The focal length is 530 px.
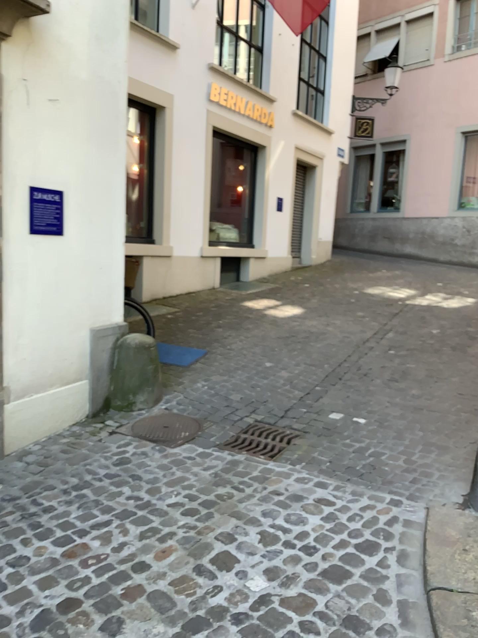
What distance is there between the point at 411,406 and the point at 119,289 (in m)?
2.36

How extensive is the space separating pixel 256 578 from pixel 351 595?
365 millimetres

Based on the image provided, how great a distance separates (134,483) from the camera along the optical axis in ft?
9.46

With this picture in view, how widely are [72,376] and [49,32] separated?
7.01 ft

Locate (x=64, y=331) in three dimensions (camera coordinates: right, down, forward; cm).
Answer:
(-116, 9, 354)

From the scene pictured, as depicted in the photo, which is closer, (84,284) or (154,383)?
(84,284)

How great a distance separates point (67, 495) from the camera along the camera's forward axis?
2.74 metres

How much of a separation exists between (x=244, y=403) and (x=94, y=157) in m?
2.09

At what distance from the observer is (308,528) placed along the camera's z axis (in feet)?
8.05

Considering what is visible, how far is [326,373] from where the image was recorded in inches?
189

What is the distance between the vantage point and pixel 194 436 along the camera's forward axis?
11.8ft

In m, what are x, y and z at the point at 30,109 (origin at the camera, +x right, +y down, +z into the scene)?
(-1.21, -1.19, 3.08)

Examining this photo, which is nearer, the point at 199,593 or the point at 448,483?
the point at 199,593

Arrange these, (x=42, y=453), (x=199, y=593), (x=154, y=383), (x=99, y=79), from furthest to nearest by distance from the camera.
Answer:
(x=154, y=383) > (x=99, y=79) > (x=42, y=453) > (x=199, y=593)

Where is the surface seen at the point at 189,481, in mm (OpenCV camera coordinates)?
(-278, 895, 2924)

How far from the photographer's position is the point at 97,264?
3766 mm

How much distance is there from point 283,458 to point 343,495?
1.89 ft

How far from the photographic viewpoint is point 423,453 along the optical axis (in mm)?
3236

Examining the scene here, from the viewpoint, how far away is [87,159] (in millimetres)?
3557

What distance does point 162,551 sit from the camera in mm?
2273

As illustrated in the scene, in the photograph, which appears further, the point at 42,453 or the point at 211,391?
the point at 211,391

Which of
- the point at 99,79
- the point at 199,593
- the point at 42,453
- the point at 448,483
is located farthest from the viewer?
the point at 99,79

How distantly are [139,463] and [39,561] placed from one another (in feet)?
3.20
